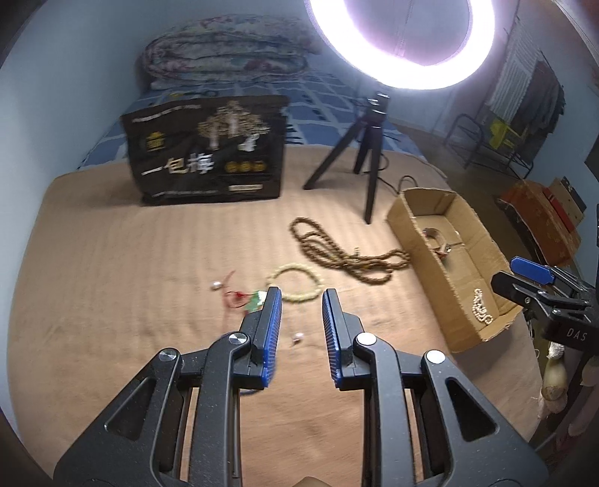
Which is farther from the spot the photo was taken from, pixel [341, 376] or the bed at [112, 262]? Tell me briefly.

The bed at [112, 262], by depth.

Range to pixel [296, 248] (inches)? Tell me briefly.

About 12.3 in from the camera.

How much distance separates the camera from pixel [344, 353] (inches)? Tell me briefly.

2.9 in from the camera.

